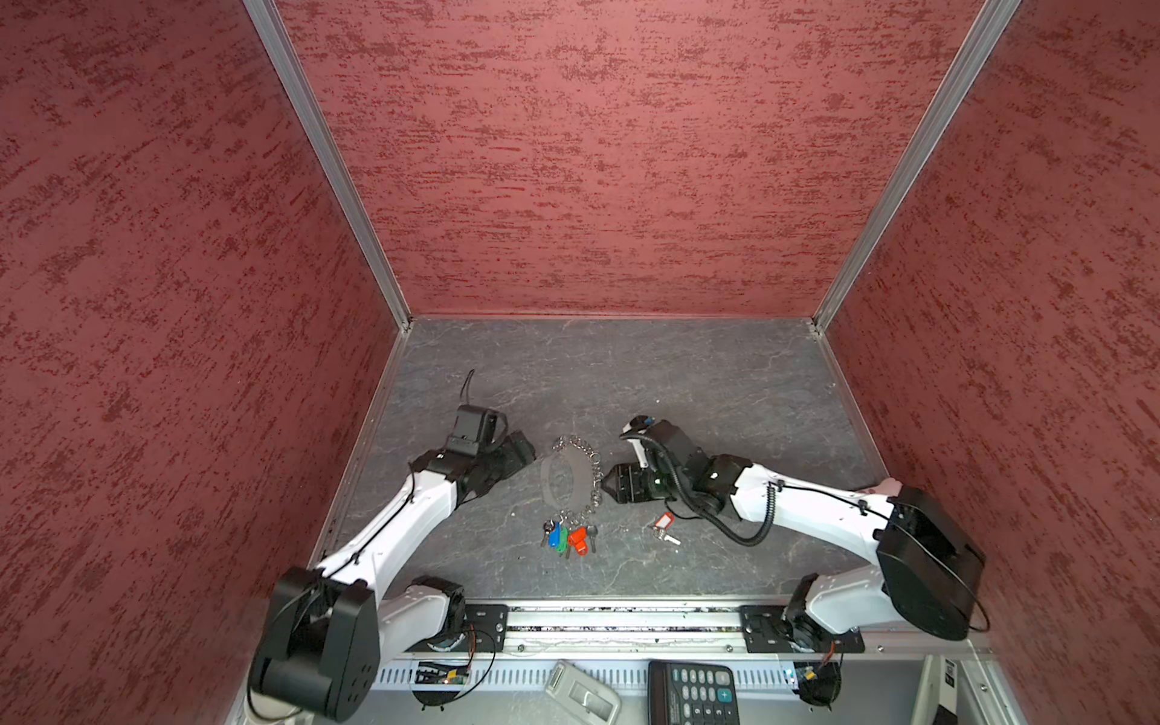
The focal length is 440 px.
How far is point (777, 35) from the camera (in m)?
0.750
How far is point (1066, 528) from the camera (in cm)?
62.3
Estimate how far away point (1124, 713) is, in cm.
55.5
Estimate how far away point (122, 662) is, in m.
0.520
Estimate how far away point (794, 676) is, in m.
0.717
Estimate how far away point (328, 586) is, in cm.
43.4
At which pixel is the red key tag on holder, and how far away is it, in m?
(577, 538), 0.854 m
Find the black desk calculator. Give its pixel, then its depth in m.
(678, 693), 0.676 m
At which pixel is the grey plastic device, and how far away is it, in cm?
(590, 698), 68.1 cm
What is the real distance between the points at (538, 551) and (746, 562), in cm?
39.6
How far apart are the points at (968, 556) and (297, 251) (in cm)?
110.6
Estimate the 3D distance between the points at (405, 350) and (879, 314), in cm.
119.1
